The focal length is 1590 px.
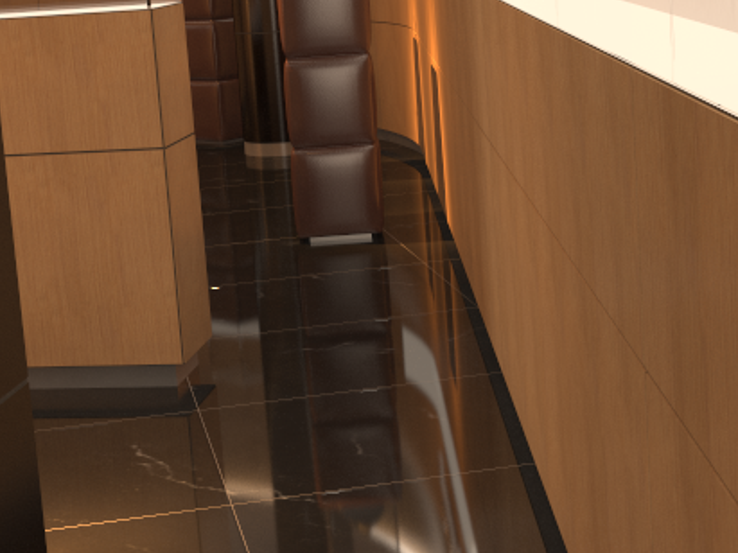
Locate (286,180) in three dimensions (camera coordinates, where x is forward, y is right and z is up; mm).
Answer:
(10810, -562, 655)

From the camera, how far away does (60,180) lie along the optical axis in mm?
5979

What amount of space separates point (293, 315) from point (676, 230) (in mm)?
4834

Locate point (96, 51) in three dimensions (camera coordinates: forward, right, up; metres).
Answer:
(5.83, -1.01, 0.83)

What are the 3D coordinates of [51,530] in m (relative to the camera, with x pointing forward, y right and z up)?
(4.76, -0.94, -0.75)

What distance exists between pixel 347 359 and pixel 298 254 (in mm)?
2126

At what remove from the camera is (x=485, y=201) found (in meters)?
5.82

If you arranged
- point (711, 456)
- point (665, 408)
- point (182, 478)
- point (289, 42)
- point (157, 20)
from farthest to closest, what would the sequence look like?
point (289, 42), point (157, 20), point (182, 478), point (665, 408), point (711, 456)

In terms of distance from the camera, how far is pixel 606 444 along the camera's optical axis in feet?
10.7

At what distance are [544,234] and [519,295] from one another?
31.4 inches

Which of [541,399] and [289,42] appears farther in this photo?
[289,42]

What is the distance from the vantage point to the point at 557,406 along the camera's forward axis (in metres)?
4.06

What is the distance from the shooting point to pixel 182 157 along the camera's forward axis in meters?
6.09

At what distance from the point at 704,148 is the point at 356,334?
15.2 feet

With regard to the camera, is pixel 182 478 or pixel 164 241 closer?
pixel 182 478

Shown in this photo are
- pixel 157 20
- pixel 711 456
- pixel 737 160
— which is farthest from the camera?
pixel 157 20

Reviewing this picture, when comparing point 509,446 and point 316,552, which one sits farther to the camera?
point 509,446

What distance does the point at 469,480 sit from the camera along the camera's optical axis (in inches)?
194

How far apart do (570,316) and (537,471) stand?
1.41 meters

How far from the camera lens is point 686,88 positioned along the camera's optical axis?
7.28 ft

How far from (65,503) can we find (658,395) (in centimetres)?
279

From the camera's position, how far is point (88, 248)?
602 cm

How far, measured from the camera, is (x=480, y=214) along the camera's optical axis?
6125 mm
